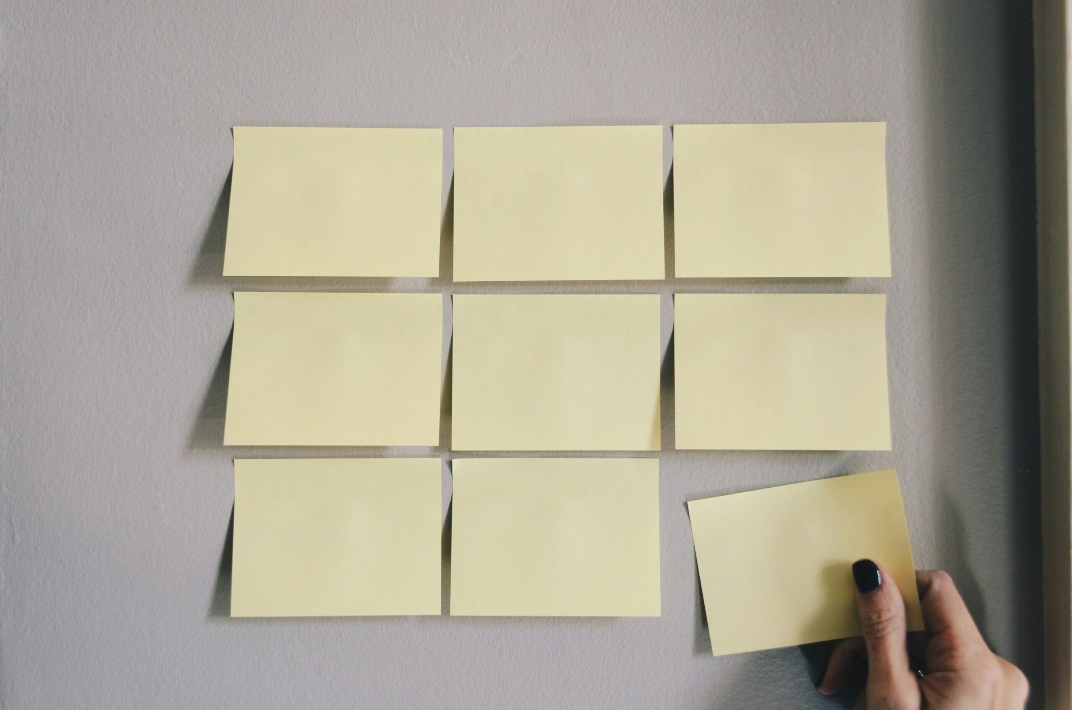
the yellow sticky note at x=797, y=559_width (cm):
10
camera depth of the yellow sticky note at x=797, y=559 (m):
0.38
